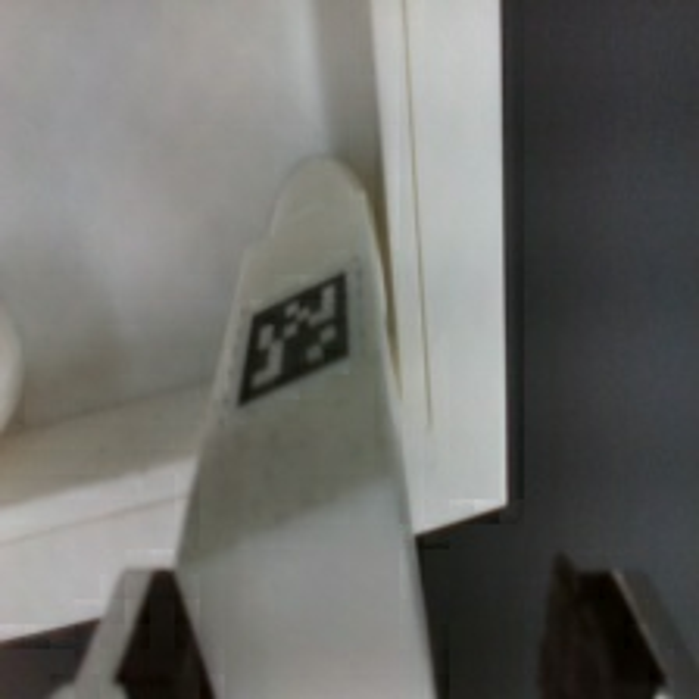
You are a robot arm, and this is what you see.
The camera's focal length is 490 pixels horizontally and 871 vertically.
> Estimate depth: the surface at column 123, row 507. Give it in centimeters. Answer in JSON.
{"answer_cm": 14.4}
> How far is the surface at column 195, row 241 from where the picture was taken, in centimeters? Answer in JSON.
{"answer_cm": 15.2}
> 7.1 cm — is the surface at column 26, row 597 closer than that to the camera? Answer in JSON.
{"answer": false}
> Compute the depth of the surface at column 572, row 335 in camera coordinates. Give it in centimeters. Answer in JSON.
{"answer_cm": 16.5}
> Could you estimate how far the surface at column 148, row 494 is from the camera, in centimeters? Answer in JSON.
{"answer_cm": 14.4}
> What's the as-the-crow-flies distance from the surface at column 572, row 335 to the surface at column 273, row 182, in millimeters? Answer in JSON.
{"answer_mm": 102}
